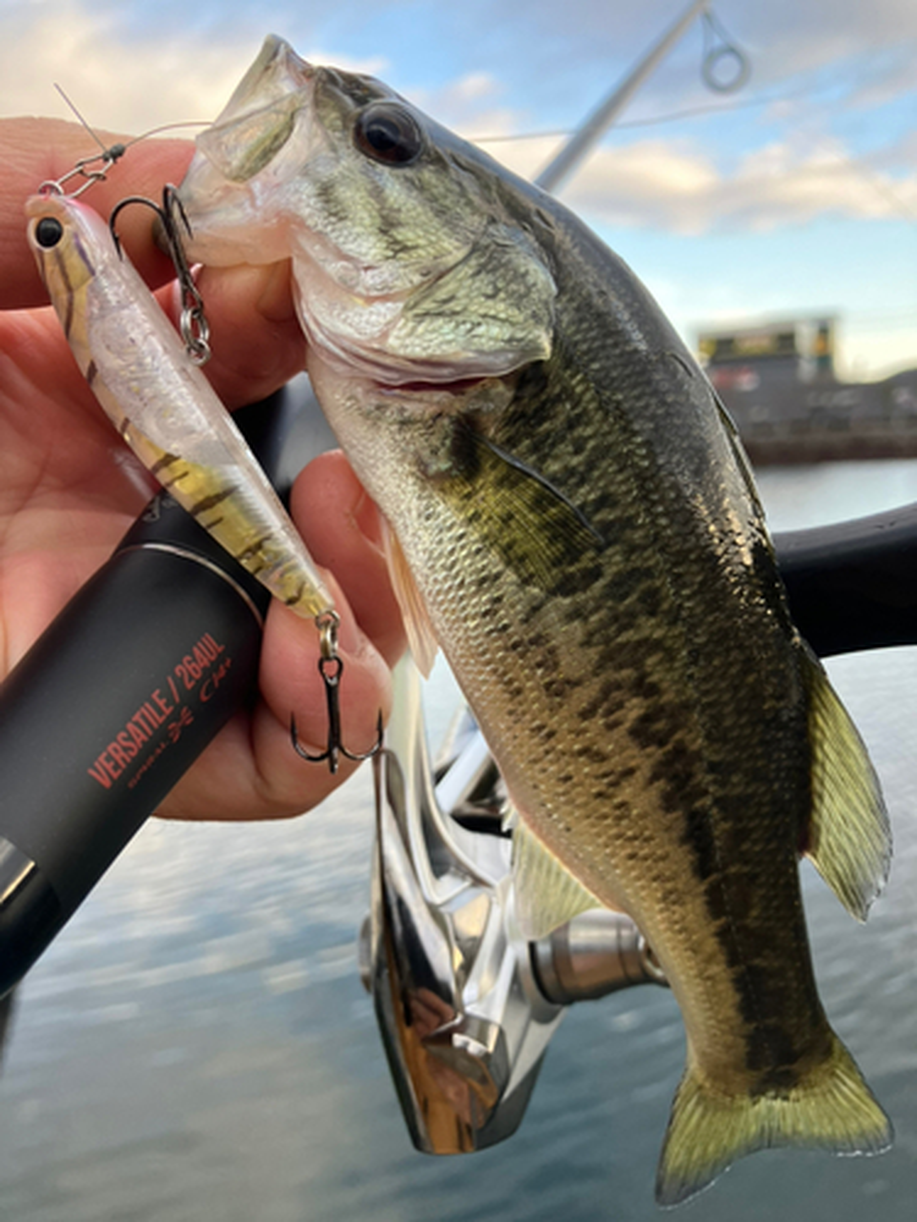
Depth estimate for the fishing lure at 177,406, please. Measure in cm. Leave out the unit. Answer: 16.1
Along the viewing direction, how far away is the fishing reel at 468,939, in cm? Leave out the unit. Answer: 25.3
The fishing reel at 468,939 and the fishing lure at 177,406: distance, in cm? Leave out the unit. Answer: 12.6
